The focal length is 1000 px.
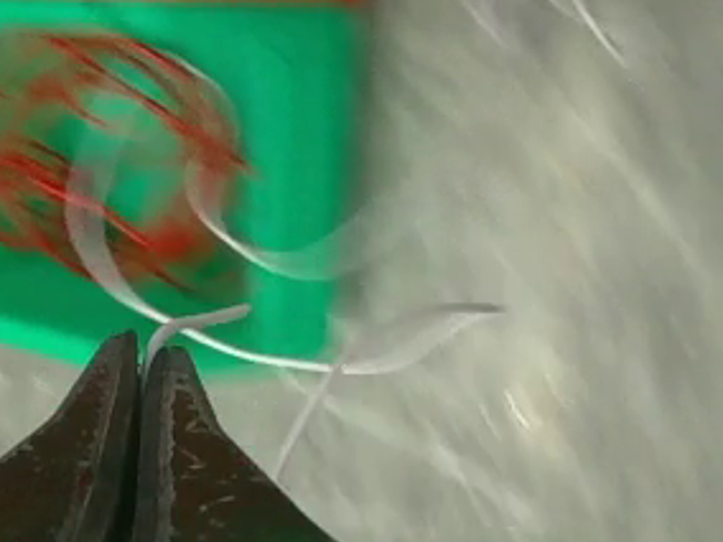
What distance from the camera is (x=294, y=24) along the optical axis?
305 millimetres

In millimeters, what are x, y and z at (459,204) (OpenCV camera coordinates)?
(32, -22, 345)

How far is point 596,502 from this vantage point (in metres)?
0.354

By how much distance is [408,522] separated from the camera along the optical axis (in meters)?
0.382

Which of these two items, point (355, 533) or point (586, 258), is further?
point (355, 533)

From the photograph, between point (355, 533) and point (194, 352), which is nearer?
point (194, 352)

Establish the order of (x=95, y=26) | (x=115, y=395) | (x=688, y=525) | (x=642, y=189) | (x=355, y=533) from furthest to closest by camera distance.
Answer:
(x=355, y=533) > (x=688, y=525) > (x=642, y=189) > (x=95, y=26) > (x=115, y=395)

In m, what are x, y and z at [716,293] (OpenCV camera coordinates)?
(0.106, 0.007, 0.323)

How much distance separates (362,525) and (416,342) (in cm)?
8.0

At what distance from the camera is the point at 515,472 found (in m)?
0.362

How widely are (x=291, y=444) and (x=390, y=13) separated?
0.551ft

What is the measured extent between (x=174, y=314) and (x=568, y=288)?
0.133 meters

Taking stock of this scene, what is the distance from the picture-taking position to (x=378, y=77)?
34.4 centimetres

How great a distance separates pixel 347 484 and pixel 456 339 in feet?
0.250

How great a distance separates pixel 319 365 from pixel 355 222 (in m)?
0.058

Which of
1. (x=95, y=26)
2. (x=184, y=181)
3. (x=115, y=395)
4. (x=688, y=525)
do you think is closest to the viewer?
(x=115, y=395)

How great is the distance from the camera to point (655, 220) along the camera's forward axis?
0.324 metres

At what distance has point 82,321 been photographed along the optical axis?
0.332m

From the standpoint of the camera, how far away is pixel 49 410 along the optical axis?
43.9 centimetres

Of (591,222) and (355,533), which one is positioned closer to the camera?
(591,222)

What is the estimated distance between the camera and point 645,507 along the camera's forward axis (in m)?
0.348

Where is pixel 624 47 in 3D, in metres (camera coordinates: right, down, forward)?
(0.078, -0.067, 0.314)

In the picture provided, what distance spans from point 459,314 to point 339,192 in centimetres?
5.9
